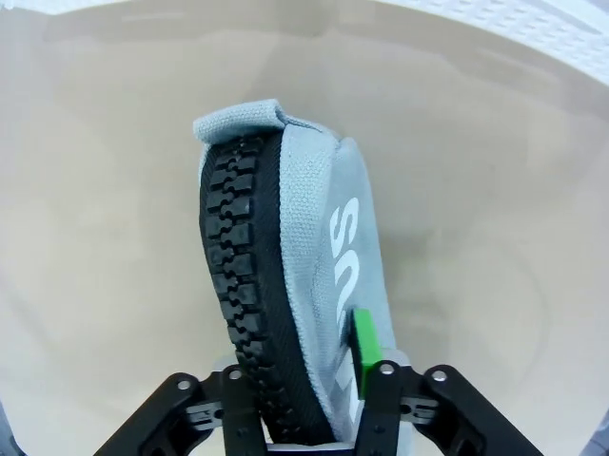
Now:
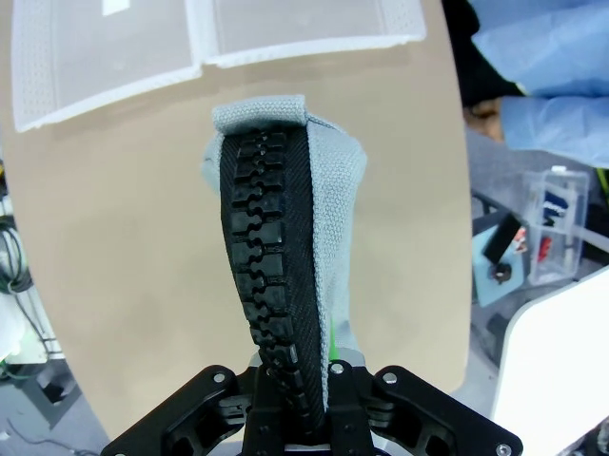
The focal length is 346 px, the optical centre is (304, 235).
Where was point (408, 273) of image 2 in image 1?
out of view
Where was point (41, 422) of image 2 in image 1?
out of view
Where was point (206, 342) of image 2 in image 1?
hidden
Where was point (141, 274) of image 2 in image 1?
[80, 300]
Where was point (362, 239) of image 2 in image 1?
hidden
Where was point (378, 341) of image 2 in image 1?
out of view
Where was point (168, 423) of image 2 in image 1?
on the gripper
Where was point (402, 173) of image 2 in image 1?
[577, 320]
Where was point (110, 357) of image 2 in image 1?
[25, 374]
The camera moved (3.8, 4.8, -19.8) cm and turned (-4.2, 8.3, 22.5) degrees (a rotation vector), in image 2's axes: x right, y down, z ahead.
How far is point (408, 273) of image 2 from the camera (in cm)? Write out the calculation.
Match in image 1: out of view, so can't triangulate
Estimated depth ≈ 42.2 cm
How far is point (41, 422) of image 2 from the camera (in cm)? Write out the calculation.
Match in image 1: out of view, so can't triangulate
Estimated depth ≈ 93.9 cm
